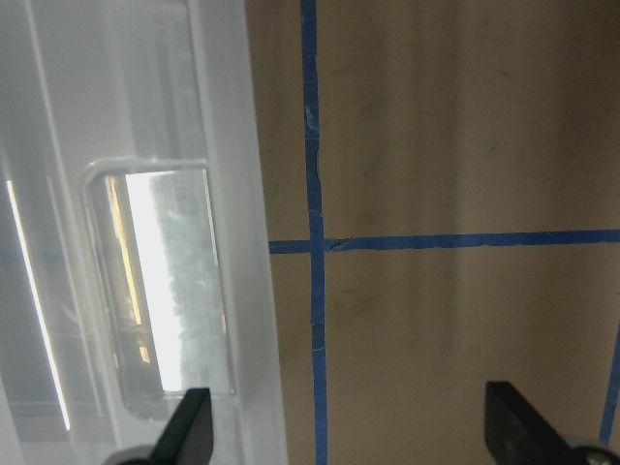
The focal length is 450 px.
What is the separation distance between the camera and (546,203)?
0.319 metres

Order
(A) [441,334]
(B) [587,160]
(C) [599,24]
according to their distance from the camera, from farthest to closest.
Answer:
(A) [441,334] > (B) [587,160] > (C) [599,24]

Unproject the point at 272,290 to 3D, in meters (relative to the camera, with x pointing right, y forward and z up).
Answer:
(-0.029, 0.331, -0.042)

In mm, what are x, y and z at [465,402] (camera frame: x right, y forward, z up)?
(123, 362, -137)

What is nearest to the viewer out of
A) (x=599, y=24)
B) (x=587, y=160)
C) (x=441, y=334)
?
(x=599, y=24)

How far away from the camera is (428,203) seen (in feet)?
1.043

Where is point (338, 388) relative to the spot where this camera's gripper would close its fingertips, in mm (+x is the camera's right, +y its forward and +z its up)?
(9, 197, -66)

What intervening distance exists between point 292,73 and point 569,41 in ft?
0.593

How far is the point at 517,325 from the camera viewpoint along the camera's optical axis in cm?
34.4

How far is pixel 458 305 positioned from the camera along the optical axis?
1.113 ft

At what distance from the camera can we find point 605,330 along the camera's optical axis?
345 mm

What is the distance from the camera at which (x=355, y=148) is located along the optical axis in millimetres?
307

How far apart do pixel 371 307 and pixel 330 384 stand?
0.072m

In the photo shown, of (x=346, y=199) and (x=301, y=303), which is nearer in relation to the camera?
(x=346, y=199)

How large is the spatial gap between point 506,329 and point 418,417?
10.0 centimetres

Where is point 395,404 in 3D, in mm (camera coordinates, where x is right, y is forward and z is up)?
(67, 362, -138)

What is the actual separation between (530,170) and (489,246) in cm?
5.9

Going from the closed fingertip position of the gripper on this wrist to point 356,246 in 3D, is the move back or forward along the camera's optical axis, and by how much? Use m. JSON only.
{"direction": "forward", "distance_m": 0.166}

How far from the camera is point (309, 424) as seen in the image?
367 millimetres

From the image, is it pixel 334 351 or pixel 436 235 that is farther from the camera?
pixel 334 351

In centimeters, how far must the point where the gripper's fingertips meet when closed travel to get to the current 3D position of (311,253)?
17.3

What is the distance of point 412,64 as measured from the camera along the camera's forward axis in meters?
0.293

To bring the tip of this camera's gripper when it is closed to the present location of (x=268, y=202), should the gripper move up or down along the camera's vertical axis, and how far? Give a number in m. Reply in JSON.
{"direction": "up", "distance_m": 0.078}

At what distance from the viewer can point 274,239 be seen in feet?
1.063

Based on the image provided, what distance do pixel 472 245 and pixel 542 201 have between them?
0.187ft

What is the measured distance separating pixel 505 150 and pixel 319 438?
0.266m
